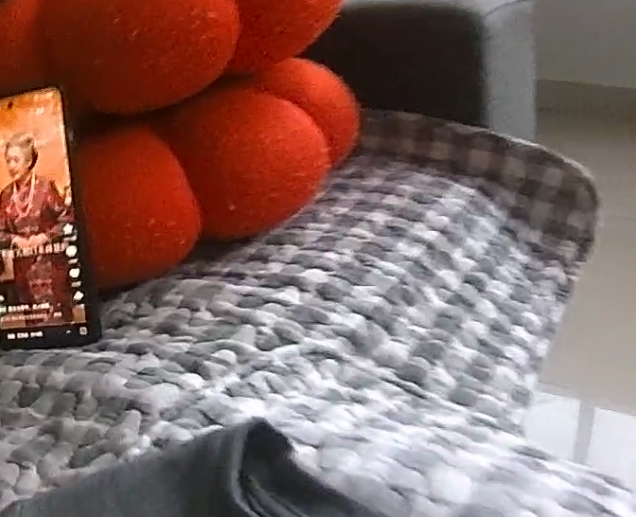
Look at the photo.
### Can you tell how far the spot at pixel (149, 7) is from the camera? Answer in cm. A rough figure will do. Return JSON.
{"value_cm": 40}

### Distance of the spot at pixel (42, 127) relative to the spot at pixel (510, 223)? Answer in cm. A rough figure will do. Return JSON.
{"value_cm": 38}

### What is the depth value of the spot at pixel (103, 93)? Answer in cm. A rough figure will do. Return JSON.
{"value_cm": 41}

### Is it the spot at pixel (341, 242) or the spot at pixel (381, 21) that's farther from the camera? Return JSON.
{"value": "spot at pixel (381, 21)"}

